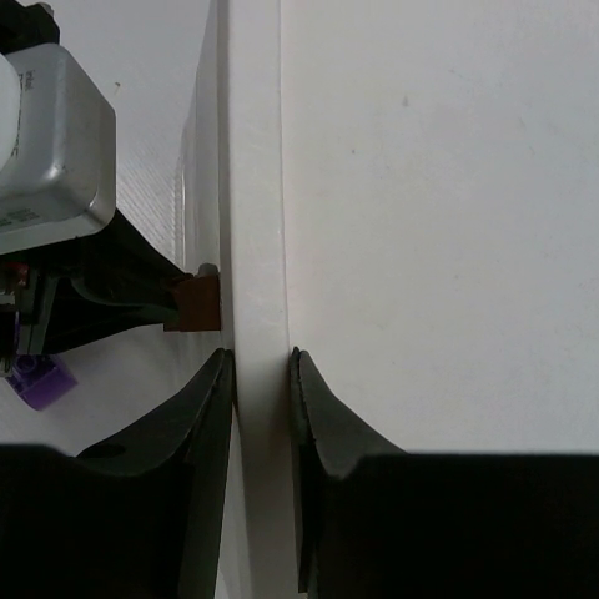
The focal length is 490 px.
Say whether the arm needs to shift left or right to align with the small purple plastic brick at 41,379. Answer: left
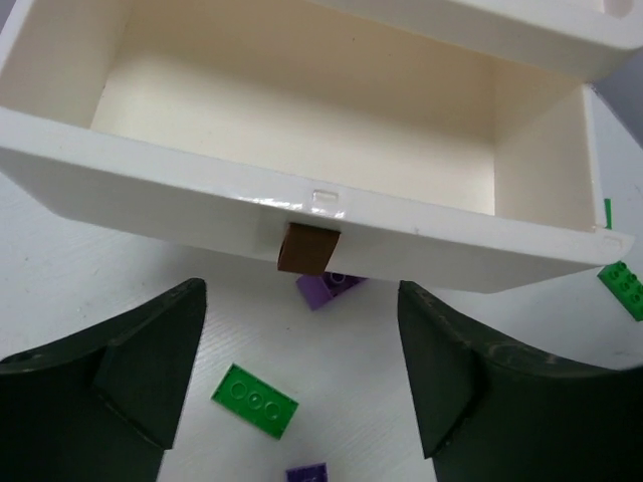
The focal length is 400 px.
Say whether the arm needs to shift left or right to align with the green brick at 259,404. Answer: left
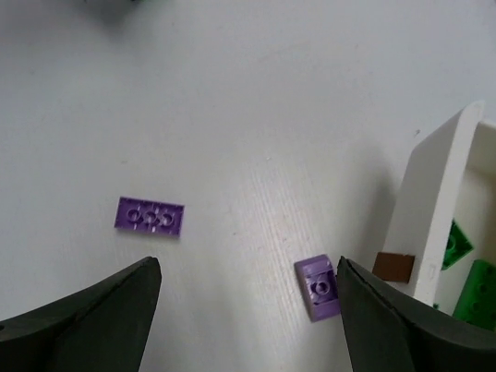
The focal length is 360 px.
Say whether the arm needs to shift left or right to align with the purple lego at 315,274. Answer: right
